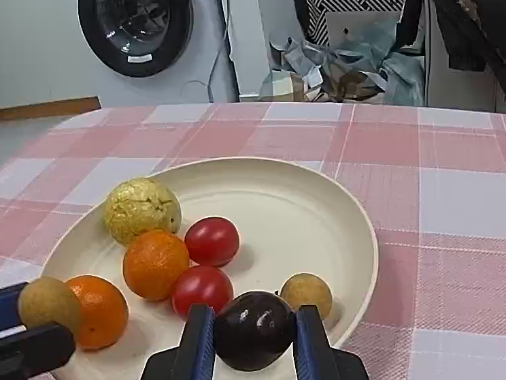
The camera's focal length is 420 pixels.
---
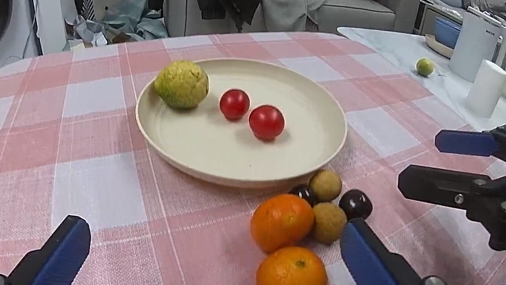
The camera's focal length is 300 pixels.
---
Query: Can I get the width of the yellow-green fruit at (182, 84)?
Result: 59 mm
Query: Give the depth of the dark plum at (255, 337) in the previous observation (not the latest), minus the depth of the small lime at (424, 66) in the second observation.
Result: -635 mm
